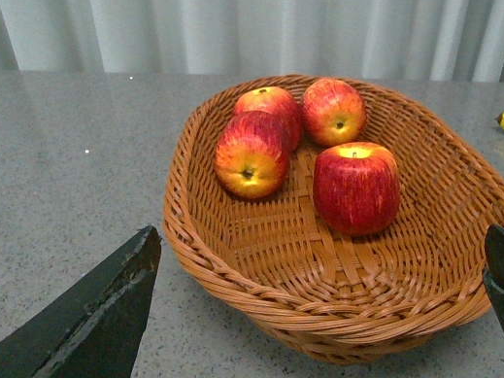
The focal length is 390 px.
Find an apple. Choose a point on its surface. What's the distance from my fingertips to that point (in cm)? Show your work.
Where the fingertips would meet: pixel (315, 232), depth ~ 10.2 cm
Apple: pixel (355, 189), depth ~ 26.8 cm
Forward = object depth - fingertip depth = 26.8 - 10.2 = 16.6 cm
Right of the fingertips ~ 4.2 cm
Down from the fingertips ~ 0.5 cm
Straight-line distance = sqrt(forward**2 + right**2 + down**2) = sqrt(16.6**2 + 4.2**2 + 0.5**2) = 17.1 cm
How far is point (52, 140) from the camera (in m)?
0.46
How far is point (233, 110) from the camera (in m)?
0.39
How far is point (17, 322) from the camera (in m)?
0.24
